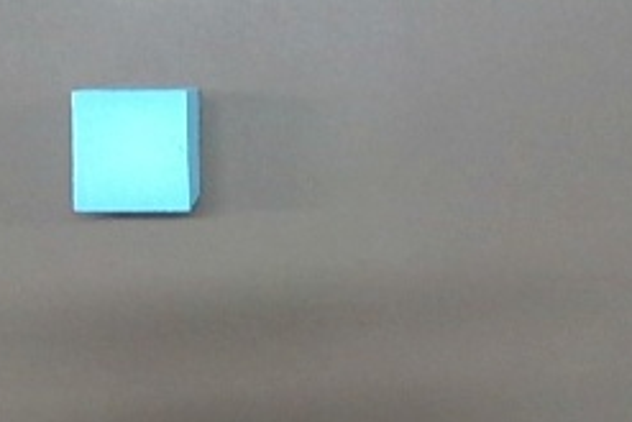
Operator: Wider than 10 cm? I mean the small light sky-blue matte cube. Reply YES or NO.
Robot: NO.
Operator: Work out how far the small light sky-blue matte cube is from the camera's viewpoint. I need it in cm. Round it.
Robot: 49 cm.
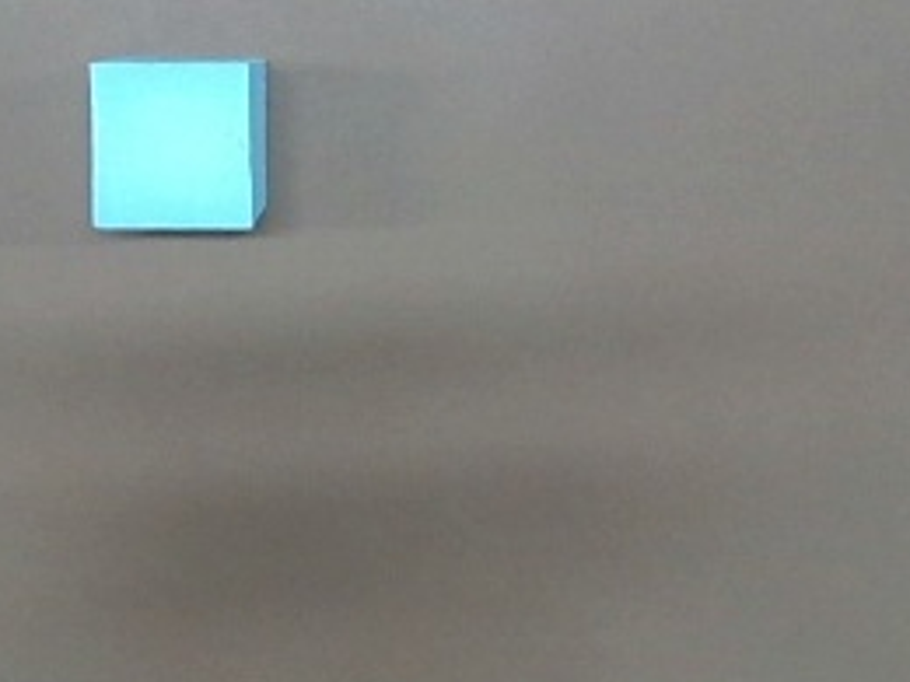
Operator: Work out how far the small light sky-blue matte cube is from the camera's viewpoint. I need it in cm. Round it.
Robot: 49 cm.
